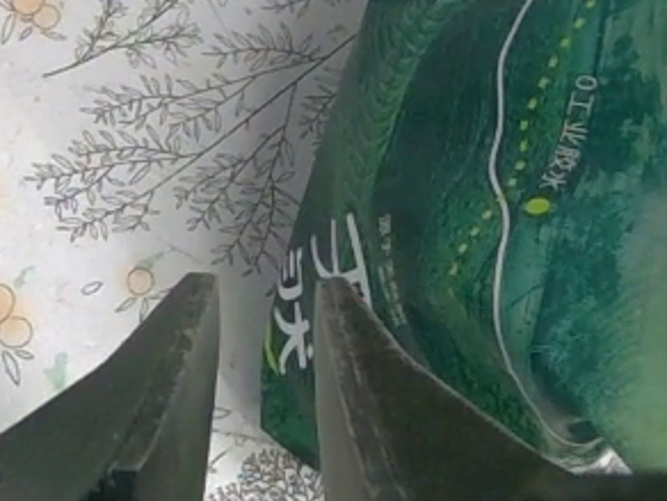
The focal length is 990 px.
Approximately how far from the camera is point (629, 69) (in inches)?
8.01

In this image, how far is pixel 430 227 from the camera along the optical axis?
212 millimetres

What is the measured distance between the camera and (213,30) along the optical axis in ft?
1.041

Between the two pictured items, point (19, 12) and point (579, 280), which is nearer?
point (579, 280)

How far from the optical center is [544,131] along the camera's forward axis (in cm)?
20.8

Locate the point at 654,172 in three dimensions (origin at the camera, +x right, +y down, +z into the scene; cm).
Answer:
(6.2, -1.6, 19.4)

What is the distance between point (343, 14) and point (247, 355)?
0.122 meters

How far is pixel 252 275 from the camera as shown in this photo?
307 mm

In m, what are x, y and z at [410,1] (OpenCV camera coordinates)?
(0.020, -0.065, 0.252)

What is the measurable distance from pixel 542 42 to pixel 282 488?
0.156 m

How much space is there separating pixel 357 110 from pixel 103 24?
105mm

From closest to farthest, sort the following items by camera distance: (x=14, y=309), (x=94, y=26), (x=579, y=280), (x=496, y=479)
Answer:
(x=496, y=479)
(x=579, y=280)
(x=14, y=309)
(x=94, y=26)

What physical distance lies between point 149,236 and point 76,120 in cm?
4.2

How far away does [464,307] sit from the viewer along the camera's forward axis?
19.7 centimetres

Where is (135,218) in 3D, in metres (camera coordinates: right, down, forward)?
(-0.060, -0.010, 0.296)

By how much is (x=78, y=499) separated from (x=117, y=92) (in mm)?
249

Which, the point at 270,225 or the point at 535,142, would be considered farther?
the point at 270,225

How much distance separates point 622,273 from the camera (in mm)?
187

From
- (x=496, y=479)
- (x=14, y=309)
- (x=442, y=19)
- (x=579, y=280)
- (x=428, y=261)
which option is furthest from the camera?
(x=14, y=309)

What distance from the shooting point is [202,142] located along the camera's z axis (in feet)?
1.013

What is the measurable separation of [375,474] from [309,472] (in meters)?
0.229

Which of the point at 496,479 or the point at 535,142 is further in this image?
the point at 535,142

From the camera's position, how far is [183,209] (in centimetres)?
30.3
